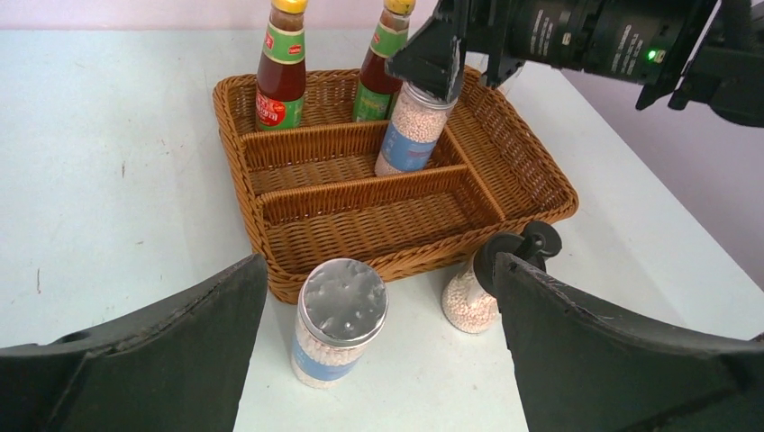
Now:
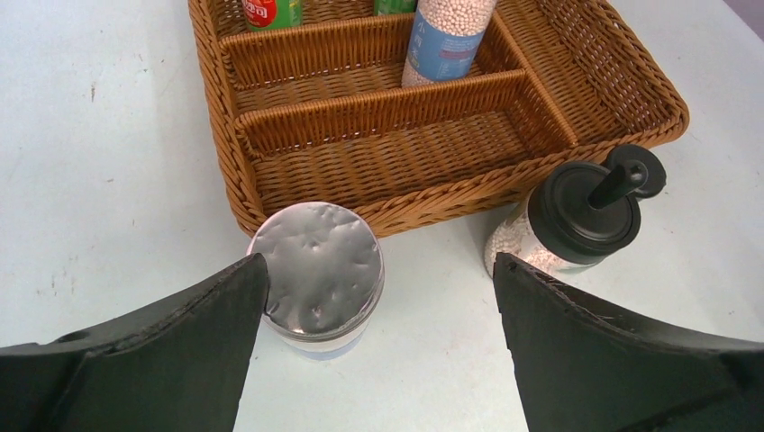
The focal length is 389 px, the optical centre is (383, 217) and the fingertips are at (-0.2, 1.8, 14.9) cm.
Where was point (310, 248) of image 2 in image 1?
[343, 287]
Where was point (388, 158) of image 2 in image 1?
[366, 228]
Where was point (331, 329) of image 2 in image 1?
[359, 337]
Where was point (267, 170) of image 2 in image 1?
[273, 236]
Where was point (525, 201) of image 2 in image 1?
[470, 260]
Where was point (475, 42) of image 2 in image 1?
[431, 146]
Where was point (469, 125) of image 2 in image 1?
[426, 203]
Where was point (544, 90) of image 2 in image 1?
[480, 179]
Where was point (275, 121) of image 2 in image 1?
[286, 199]
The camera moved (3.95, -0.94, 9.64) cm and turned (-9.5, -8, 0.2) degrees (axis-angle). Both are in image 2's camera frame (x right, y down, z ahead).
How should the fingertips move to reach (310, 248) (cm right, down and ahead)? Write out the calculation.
Same point in image 1: (343, 287)
Lens distortion: small
With the camera's turn undone = (343, 287) rotated by (9.5, 8, -0.2) degrees = (398, 222)
Disparity in x = 398 - 310 = 88 px
Pixels from centre = 398 - 383 = 15 px
Depth = (focal length · move right - pixels from centre · move ahead) / disparity = (389 · 3.95 - 15 · 9.64) / 88 = (1536.55 - 144.6) / 88 = 1391.95 / 88 = 15.8 cm
Right of the camera = (x - centre x) · depth / focal length = (310 - 383) · 15.8 / 389 = -3.0 cm
Down from the camera = (y - centre y) · depth / focal length = (248 - 217) · 15.8 / 389 = 1.3 cm
Offset = (right, down, depth) - fingertips = (-3.0, 1.3, 15.8) - (-0.2, 1.8, 14.9) = (-2.8, -0.5, 0.9) cm
Between the fingers? maybe
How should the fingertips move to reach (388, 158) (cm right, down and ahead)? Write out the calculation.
Same point in image 1: (366, 228)
Lens distortion: small
With the camera's turn undone = (366, 228) rotated by (9.5, 8, -0.2) degrees = (421, 163)
Disparity in x = 421 - 388 = 33 px
Pixels from centre = 421 - 383 = 38 px
Depth = (focal length · move right - pixels from centre · move ahead) / disparity = (389 · 3.95 - 38 · 9.64) / 33 = (1536.55 - 366.32) / 33 = 1170.23 / 33 = 35.5 cm
Right of the camera = (x - centre x) · depth / focal length = (388 - 383) · 35.5 / 389 = 0.5 cm
Down from the camera = (y - centre y) · depth / focal length = (158 - 217) · 35.5 / 389 = -5.4 cm
Offset = (right, down, depth) - fingertips = (0.5, -5.4, 35.5) - (-0.2, 1.8, 14.9) = (0.7, -7.2, 20.6) cm
Between the fingers? no
